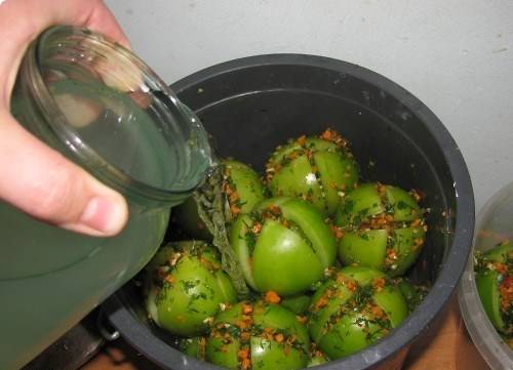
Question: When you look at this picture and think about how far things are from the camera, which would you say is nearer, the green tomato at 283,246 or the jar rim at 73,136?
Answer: In the depth comparison of the green tomato at 283,246 and the jar rim at 73,136, the closer one is the jar rim.

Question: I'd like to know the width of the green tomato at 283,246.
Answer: To grasp the green tomato at 283,246, the gripper must open about 0.068 m.

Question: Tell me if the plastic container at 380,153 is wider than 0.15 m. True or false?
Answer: true

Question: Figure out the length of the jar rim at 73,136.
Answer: Measured along its longest side, the jar rim at 73,136 is about 0.097 m.

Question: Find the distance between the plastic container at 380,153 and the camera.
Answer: In camera coordinates, the plastic container at 380,153 has a depth of 0.663 m.

